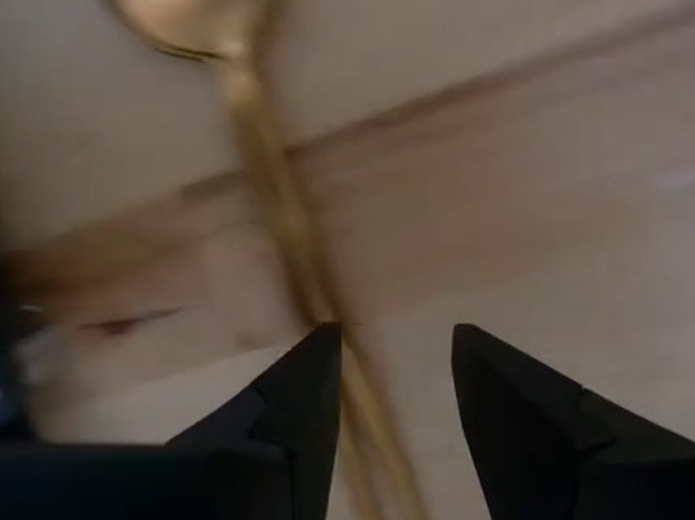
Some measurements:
Identify whether the gold spoon is left or right of the gripper in the image. -> Left.
